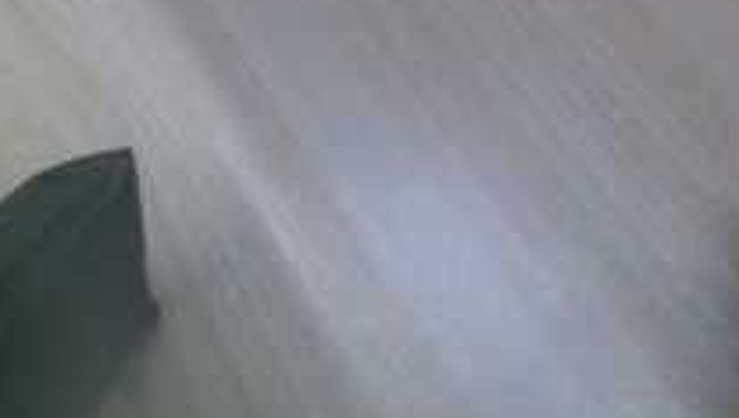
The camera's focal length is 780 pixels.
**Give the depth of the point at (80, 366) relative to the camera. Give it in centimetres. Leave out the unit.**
7.2

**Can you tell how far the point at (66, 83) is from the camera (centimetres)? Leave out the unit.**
11.3

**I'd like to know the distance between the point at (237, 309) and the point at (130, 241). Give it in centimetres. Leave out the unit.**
2.0

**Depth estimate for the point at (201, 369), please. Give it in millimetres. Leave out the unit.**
96

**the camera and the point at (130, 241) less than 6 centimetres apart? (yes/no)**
No.

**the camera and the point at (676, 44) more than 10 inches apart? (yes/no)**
No.

